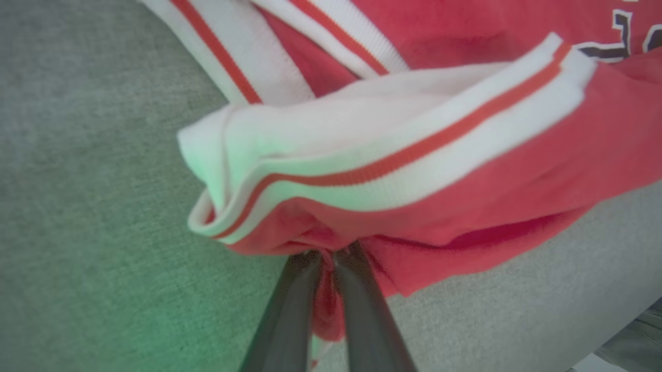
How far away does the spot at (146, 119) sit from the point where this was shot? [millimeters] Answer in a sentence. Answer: The estimated depth of the spot at (146, 119) from the camera is 68 mm.
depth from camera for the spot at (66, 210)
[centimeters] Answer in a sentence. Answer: The depth of the spot at (66, 210) is 6.5 cm.
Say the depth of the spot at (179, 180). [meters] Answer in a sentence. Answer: The spot at (179, 180) lies at roughly 0.073 m from the camera.
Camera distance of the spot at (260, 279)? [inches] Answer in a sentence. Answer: The distance from the camera to the spot at (260, 279) is 3.5 in.
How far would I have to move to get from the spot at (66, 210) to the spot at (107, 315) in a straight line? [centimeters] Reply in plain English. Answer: Straight-line distance, the spot at (66, 210) to the spot at (107, 315): 3.5 cm.
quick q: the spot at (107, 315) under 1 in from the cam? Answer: no
